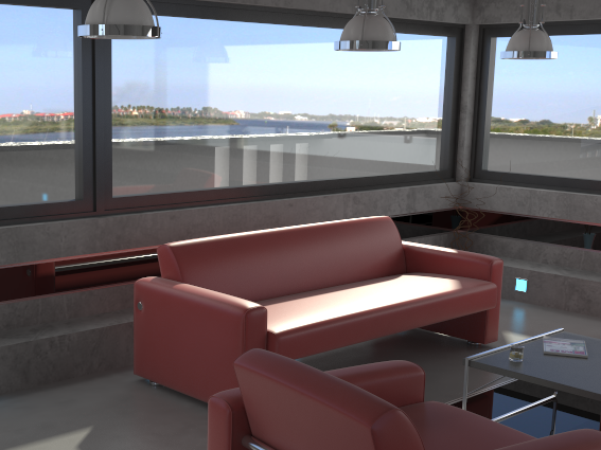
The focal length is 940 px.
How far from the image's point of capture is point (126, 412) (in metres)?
5.32

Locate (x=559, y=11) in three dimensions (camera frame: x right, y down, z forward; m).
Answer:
(2.24, -1.86, 8.57)

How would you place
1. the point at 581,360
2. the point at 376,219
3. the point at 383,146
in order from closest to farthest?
the point at 581,360 < the point at 376,219 < the point at 383,146

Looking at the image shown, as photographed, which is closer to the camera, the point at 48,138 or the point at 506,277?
the point at 48,138

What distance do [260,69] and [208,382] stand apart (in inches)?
117

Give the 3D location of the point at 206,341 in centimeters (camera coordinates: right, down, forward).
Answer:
(-54, 67, 535)

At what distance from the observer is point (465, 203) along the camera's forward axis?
937 cm

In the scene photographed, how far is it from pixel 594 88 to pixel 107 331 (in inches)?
196

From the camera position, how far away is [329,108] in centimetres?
806

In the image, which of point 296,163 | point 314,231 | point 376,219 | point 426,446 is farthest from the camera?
point 296,163

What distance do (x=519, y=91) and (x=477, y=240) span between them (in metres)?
1.45

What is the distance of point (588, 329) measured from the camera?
7684 mm

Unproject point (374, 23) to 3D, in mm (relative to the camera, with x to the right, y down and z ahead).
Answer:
(419, -1155, 5533)

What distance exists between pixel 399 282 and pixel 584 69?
3157 millimetres

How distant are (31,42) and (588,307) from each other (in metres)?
5.06

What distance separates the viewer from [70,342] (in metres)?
5.84

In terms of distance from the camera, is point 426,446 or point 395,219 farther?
point 395,219

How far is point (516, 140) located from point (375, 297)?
3578 mm

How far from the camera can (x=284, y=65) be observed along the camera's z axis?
7611 millimetres

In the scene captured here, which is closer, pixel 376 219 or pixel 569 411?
pixel 569 411

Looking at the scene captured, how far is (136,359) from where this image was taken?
19.2 feet

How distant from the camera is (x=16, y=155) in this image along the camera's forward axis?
5.93 metres

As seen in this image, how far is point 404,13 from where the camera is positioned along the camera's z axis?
840cm
